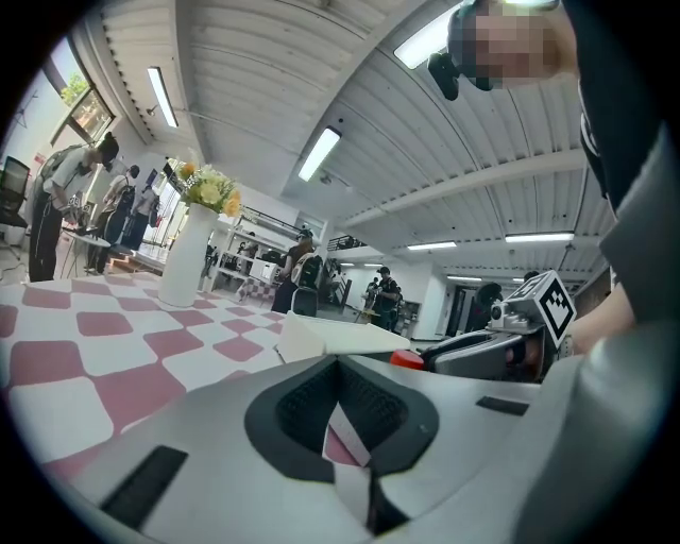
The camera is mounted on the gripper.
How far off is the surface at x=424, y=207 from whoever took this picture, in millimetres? Approximately 2879 millimetres.
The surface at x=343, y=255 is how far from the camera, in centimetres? About 553.9 centimetres.
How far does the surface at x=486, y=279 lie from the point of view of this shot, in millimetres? That's 4563 millimetres.
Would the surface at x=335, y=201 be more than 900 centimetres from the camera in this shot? No
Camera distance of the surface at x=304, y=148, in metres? 2.159 metres or so.
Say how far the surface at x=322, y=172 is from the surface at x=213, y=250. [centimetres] The distance is about 474.6 centimetres.
